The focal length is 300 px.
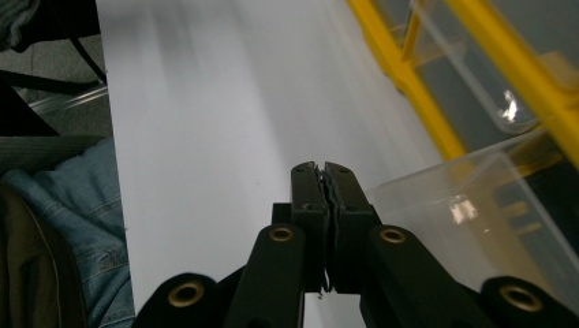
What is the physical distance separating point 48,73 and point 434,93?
1.507 m

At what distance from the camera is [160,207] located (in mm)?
275

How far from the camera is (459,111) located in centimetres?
21.4

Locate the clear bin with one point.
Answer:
[471,219]

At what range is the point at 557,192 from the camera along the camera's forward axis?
0.699 ft

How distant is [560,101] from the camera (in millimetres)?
132

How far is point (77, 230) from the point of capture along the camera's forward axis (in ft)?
1.162

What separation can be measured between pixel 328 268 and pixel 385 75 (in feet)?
0.832

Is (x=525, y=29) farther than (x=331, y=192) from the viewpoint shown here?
Yes

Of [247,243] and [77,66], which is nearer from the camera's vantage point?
[247,243]

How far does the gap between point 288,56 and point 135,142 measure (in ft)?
0.607

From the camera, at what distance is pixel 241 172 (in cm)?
27.6

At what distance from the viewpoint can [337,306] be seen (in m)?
0.221

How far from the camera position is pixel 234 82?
0.317 metres

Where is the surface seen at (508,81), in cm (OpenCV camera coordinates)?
(11.5, -4.4, 15.4)

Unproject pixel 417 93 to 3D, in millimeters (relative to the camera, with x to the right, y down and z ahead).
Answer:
(110, -61, 252)

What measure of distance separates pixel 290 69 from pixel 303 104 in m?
0.048

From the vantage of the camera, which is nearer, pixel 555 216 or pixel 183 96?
pixel 555 216
